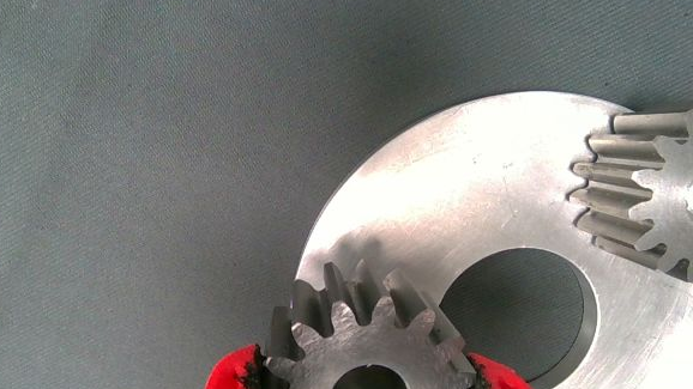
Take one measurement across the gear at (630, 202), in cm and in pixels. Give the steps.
Physical span: about 3.8 cm
Opposite edges: (630, 114), (630, 260)
Span in pixels = 260 - 114 = 146 px
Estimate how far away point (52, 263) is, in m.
0.138
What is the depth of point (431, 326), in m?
0.086
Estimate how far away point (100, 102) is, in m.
0.128
